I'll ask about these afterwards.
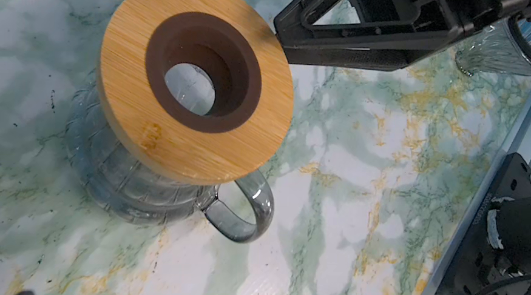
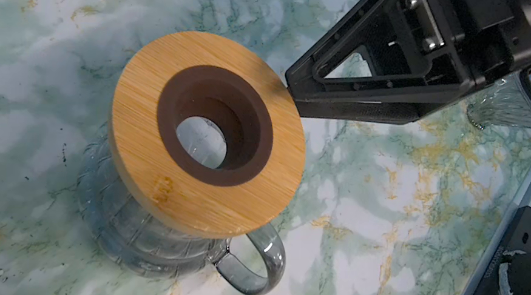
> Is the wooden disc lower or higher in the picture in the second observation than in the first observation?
Lower.
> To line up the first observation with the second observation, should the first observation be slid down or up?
Down.
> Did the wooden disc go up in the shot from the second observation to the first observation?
Yes.
